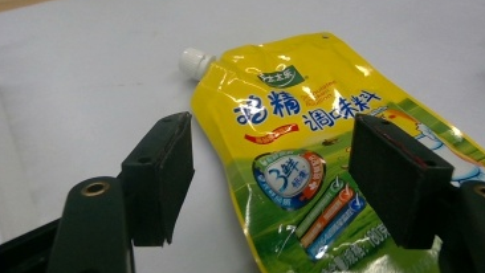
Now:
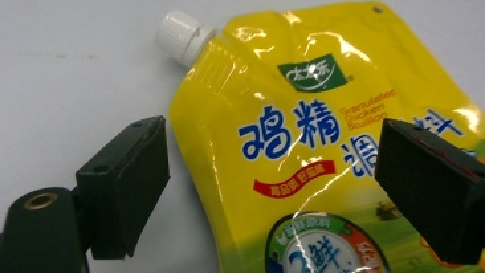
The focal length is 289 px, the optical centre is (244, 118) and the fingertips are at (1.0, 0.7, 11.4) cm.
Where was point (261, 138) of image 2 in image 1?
[248, 113]
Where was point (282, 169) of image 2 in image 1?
[263, 129]
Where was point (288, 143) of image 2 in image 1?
[265, 115]
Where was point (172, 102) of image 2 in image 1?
[191, 98]
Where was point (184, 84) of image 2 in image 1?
[198, 88]
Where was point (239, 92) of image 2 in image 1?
[231, 89]
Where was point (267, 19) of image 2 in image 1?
[248, 49]
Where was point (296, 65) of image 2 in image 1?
[269, 74]
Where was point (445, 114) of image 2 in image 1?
[372, 91]
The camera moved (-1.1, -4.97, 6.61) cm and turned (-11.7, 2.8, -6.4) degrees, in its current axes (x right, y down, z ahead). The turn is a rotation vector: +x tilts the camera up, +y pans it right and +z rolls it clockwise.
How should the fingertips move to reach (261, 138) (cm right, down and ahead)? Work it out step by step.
Same point in image 1: (248, 113)
Lens distortion: small
Without the rotation = (248, 113) rotated by (11.7, -2.8, 6.4) degrees = (238, 53)
Parallax in y = 53 - 138 = -85 px
Pixels from centre = 53 - 118 = -65 px
Depth = (focal length * move down - pixels from centre * move ahead) / parallax = (289 * (-4.97) - (-65) * 6.61) / (-85) = (-1436.33 - (-429.65)) / (-85) = -1006.68 / (-85) = 11.8 cm
Right of the camera = (x - centre x) * depth / focal length = (261 - 244) * 11.8 / 289 = 0.7 cm
Down from the camera = (y - centre y) * depth / focal length = (138 - 118) * 11.8 / 289 = 0.8 cm
Offset = (right, down, depth) - fingertips = (0.7, 0.8, 11.8) - (1.0, 0.7, 11.4) = (-0.3, 0.1, 0.4) cm
Between the fingers? yes
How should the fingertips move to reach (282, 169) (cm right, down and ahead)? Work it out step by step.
Same point in image 1: (263, 129)
Lens distortion: small
Without the rotation = (263, 129) rotated by (11.7, -2.8, 6.4) degrees = (251, 71)
Parallax in y = 71 - 169 = -98 px
Pixels from centre = 71 - 118 = -47 px
Depth = (focal length * move down - pixels from centre * move ahead) / parallax = (289 * (-4.97) - (-47) * 6.61) / (-98) = (-1436.33 - (-310.67)) / (-98) = -1125.66 / (-98) = 11.5 cm
Right of the camera = (x - centre x) * depth / focal length = (282 - 244) * 11.5 / 289 = 1.5 cm
Down from the camera = (y - centre y) * depth / focal length = (169 - 118) * 11.5 / 289 = 2.0 cm
Offset = (right, down, depth) - fingertips = (1.5, 2.0, 11.5) - (1.0, 0.7, 11.4) = (0.5, 1.3, 0.1) cm
Between the fingers? maybe
